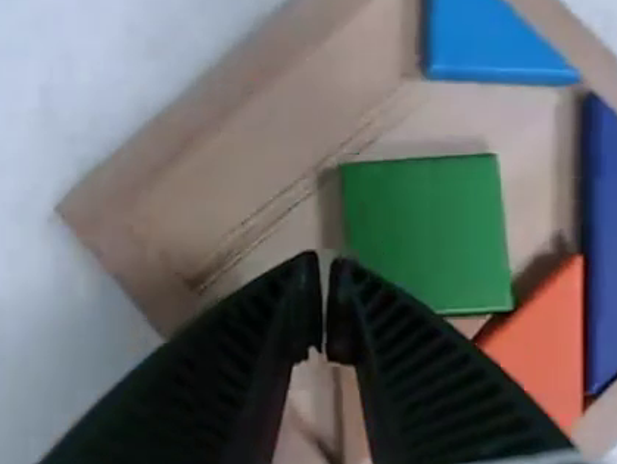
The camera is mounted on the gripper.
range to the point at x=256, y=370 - 10 centimeters
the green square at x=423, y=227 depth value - 16 centimeters
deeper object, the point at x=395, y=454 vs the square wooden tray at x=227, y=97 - the square wooden tray at x=227, y=97
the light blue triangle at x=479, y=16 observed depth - 16 centimeters
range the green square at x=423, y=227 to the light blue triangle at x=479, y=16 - 6 centimeters
